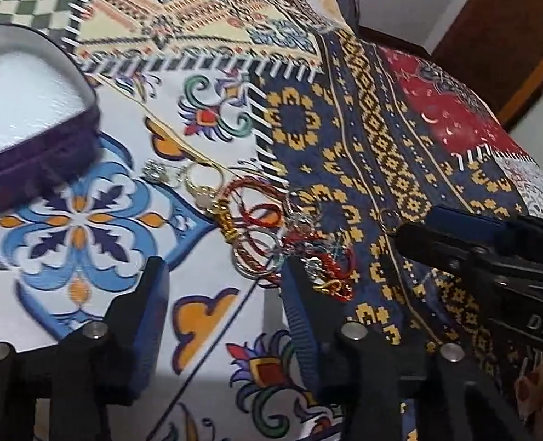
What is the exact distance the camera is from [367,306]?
0.531 feet

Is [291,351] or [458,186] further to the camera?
[458,186]

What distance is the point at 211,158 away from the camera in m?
0.171

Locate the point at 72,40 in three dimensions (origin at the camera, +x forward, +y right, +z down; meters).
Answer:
(0.159, -0.122, -0.110)

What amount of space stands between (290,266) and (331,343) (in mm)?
39

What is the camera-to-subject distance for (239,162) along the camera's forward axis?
0.180 meters

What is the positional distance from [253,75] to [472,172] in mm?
175

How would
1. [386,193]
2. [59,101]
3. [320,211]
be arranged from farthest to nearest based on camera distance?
[386,193] > [320,211] > [59,101]

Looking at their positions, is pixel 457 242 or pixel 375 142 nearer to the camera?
pixel 457 242

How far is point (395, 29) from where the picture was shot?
176.0 centimetres

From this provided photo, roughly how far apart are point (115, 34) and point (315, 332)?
0.198 m

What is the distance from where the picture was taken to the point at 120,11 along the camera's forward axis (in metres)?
0.172

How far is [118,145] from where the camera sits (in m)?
0.146

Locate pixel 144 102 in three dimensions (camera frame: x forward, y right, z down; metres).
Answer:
(0.169, -0.070, -0.065)

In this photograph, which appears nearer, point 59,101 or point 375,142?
point 59,101

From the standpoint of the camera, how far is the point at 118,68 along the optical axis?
170mm

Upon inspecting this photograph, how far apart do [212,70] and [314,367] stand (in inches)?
6.82

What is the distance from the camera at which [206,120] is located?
0.183 metres

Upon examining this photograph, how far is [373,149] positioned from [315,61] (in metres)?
0.077

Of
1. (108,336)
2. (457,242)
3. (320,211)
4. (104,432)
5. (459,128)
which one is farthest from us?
(459,128)

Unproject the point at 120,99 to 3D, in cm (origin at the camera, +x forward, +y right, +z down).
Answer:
(16.2, -8.2, -6.5)

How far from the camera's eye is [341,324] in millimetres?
89

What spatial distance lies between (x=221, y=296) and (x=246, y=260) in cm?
2.1
